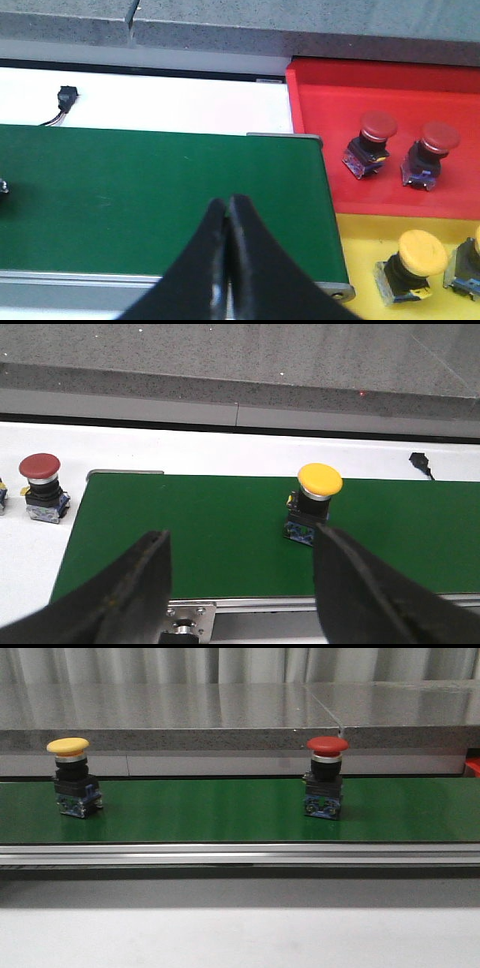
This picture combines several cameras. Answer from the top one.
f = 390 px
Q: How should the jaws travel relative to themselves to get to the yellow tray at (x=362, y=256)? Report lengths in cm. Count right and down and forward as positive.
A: [13.0, 18.9, 21.8]
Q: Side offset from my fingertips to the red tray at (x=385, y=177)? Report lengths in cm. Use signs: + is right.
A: 18.1
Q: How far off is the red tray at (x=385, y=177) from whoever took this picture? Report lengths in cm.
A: 45.3
